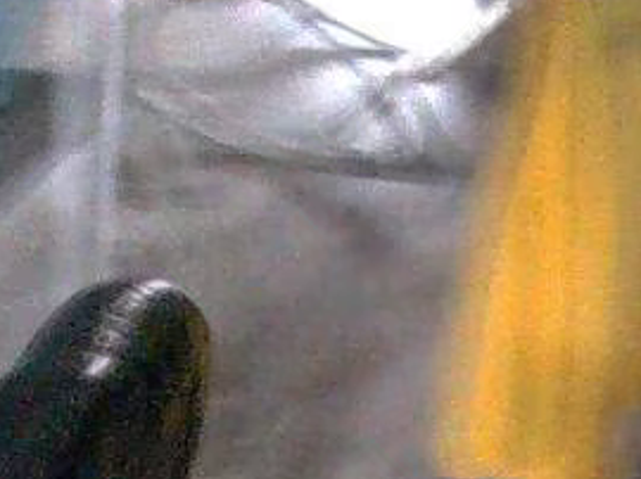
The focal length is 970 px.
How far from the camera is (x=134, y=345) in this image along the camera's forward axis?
3.37 inches

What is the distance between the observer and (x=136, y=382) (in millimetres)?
82

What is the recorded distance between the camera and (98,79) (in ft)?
2.548

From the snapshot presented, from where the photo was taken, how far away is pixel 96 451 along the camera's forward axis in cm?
7.3

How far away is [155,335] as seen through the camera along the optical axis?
8.9 centimetres

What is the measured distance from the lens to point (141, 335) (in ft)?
0.288

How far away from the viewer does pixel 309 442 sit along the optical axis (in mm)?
995
